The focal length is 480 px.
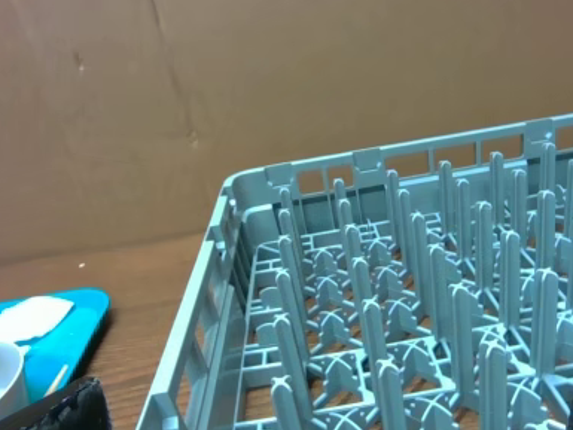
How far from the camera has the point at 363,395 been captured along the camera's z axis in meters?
0.315

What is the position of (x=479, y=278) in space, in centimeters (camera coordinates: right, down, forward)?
(16.2, 5.3, 38.7)

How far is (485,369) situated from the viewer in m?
0.230

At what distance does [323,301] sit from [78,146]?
38.1cm

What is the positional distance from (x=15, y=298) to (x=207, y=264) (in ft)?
1.174

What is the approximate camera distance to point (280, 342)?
292 millimetres

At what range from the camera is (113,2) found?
1.802 ft

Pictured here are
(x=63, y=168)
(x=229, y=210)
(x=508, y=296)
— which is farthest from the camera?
(x=63, y=168)

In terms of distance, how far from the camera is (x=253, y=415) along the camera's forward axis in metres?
0.337

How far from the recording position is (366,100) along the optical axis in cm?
58.4

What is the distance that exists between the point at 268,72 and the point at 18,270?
1.358ft

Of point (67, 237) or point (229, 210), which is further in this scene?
point (67, 237)

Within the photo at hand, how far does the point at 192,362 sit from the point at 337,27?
41.8 centimetres

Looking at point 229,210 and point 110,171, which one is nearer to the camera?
point 229,210

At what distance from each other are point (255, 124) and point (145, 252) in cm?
21.6

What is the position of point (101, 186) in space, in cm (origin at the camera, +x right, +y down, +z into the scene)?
(-23.1, -3.5, 63.8)

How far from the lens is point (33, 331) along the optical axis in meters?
0.488

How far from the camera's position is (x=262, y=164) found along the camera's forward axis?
61.9cm

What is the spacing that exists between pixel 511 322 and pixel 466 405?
80mm

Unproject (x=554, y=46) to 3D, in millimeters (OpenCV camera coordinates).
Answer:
(322, -202, 552)

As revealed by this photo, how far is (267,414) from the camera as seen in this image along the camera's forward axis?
13.21 inches

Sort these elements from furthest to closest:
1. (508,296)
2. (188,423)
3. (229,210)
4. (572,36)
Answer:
(572,36)
(229,210)
(508,296)
(188,423)
